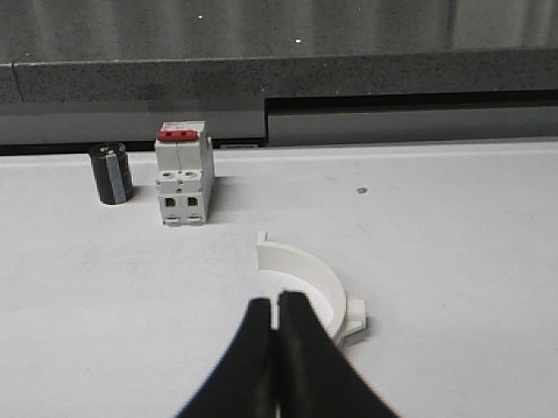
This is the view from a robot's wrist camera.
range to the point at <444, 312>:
366 mm.
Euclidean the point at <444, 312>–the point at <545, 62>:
270 mm.
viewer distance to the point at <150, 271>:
413 mm.
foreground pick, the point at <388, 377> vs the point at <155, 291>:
The point at <388, 377>.
